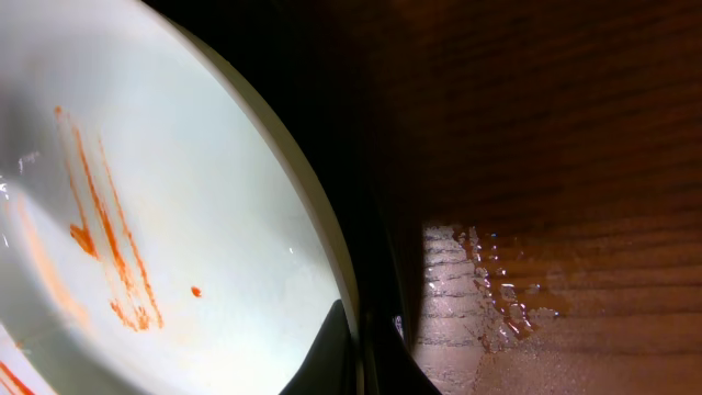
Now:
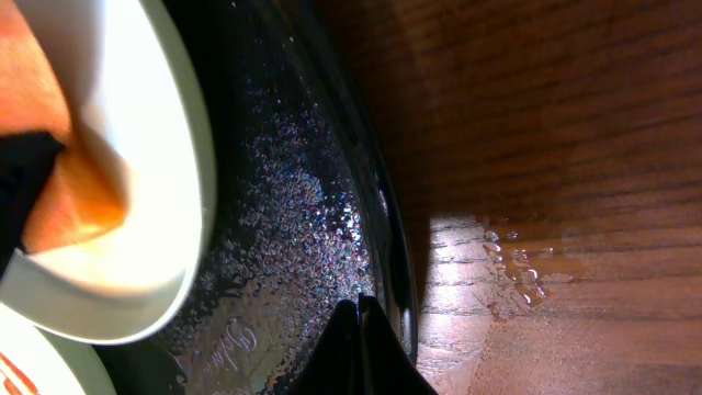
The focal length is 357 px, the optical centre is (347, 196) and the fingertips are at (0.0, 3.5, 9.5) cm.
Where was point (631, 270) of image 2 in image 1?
[613, 308]
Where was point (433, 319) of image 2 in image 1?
[427, 350]
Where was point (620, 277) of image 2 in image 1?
[602, 313]
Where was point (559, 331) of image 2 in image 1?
[547, 364]
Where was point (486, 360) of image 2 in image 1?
[478, 390]
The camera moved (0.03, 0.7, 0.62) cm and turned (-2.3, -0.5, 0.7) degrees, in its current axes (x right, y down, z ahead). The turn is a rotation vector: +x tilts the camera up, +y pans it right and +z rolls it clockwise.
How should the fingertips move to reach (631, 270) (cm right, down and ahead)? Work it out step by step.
In image 1: (613, 308)
Lens distortion: small
With the camera's turn undone = (613, 308) rotated by (2.3, 0.5, -0.7) degrees = (616, 290)
Disparity in y = 290 - 270 = 20 px
Pixels from centre = 290 - 196 = 94 px
Depth = (focal length · move down - pixels from centre · move ahead) / disparity = (357 · 0.7 - 94 · 0.62) / 20 = (249.9 - 58.28) / 20 = 191.62 / 20 = 9.6 cm
Right of the camera = (x - centre x) · depth / focal length = (631 - 347) · 9.6 / 357 = 7.6 cm
Down from the camera = (y - centre y) · depth / focal length = (270 - 196) · 9.6 / 357 = 2.0 cm
Offset = (right, down, depth) - fingertips = (7.6, 2.0, 9.6) - (0.0, 3.5, 9.5) = (7.6, -1.5, 0.1) cm
Would the fingertips close on that exact spot? no
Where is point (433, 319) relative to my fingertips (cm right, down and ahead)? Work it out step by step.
In image 1: (427, 350)
Lens distortion: small
With the camera's turn undone = (427, 350) rotated by (2.3, 0.5, -0.7) degrees = (431, 333)
Disparity in y = 333 - 319 = 14 px
Pixels from centre = 333 - 196 = 137 px
Depth = (focal length · move down - pixels from centre · move ahead) / disparity = (357 · 0.7 - 137 · 0.62) / 14 = (249.9 - 84.94) / 14 = 164.96 / 14 = 11.8 cm
Right of the camera = (x - centre x) · depth / focal length = (433 - 347) · 11.8 / 357 = 2.8 cm
Down from the camera = (y - centre y) · depth / focal length = (319 - 196) · 11.8 / 357 = 4.1 cm
Offset = (right, down, depth) - fingertips = (2.8, 4.1, 11.8) - (0.0, 3.5, 9.5) = (2.8, 0.6, 2.3) cm
Would the fingertips close on that exact spot? no
